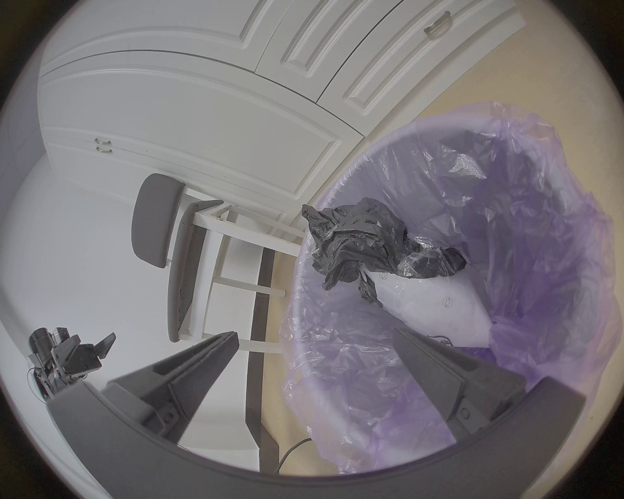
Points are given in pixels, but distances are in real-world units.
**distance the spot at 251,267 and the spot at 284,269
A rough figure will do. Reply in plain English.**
About 29 centimeters.

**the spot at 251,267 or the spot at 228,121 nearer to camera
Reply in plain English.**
the spot at 228,121

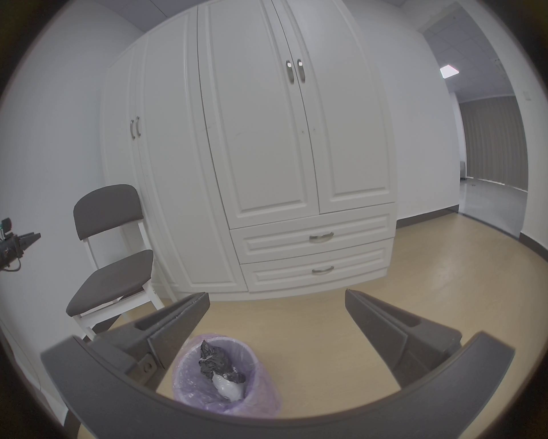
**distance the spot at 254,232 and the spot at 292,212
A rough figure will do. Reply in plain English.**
About 18 centimeters.

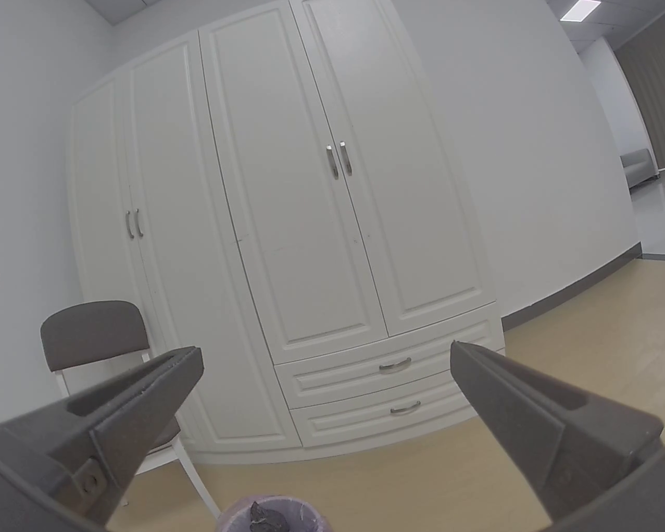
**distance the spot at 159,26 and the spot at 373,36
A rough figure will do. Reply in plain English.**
About 175 centimeters.

